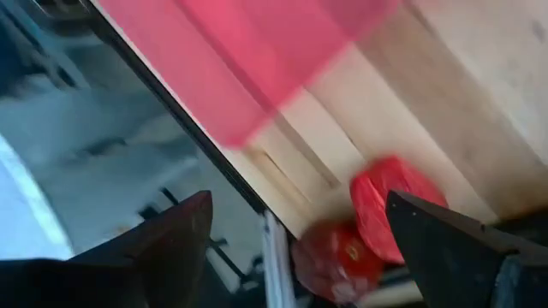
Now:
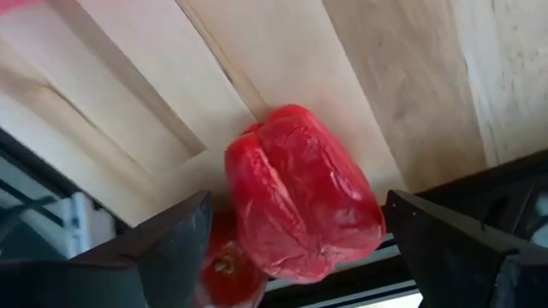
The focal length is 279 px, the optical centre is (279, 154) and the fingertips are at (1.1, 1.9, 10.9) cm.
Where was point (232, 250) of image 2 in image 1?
[355, 243]
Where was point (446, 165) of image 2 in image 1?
[525, 195]
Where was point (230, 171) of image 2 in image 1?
[353, 197]
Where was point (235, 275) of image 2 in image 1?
[357, 260]
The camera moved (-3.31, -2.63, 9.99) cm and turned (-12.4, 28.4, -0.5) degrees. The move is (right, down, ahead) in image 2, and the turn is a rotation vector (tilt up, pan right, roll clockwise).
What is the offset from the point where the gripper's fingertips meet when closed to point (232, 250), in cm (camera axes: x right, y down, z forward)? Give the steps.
Same point in image 1: (355, 243)
Lens distortion: small
Corrected for the turn = (355, 243) rotated by (12.4, -28.4, 0.5) degrees = (212, 178)
Shift in y = 178 - 250 = -72 px
Pixels from centre = 178 - 154 = 24 px
Depth = (focal length * move down - pixels from centre * move ahead) / shift = (279 * (-2.63) - 24 * 9.99) / (-72) = (-733.77 - 239.76) / (-72) = -973.53 / (-72) = 13.5 cm
Right of the camera = (x - centre x) * depth / focal length = (232 - 279) * 13.5 / 279 = -2.3 cm
Down from the camera = (y - centre y) * depth / focal length = (250 - 154) * 13.5 / 279 = 4.6 cm
From the fingertips = (right, down, depth) - fingertips = (-2.3, 4.6, 13.5) - (1.1, 1.9, 10.9) = (-3.4, 2.7, 2.6) cm
Would closing now pinch that exact spot? no
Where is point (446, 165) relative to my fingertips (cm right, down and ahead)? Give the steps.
Same point in image 1: (525, 195)
Lens distortion: small
Corrected for the turn = (525, 195) rotated by (12.4, -28.4, 0.5) degrees = (342, 132)
Shift in x = 342 - 446 = -104 px
Pixels from centre = 342 - 279 = 63 px
Depth = (focal length * move right - pixels from centre * move ahead) / shift = (279 * (-3.31) - 63 * 9.99) / (-104) = (-923.49 - 629.37) / (-104) = -1552.86 / (-104) = 14.9 cm
Right of the camera = (x - centre x) * depth / focal length = (446 - 279) * 14.9 / 279 = 8.9 cm
Down from the camera = (y - centre y) * depth / focal length = (165 - 154) * 14.9 / 279 = 0.6 cm
From the fingertips = (right, down, depth) - fingertips = (8.9, 0.6, 14.9) - (1.1, 1.9, 10.9) = (7.8, -1.3, 4.0) cm
Would closing now pinch that exact spot? no
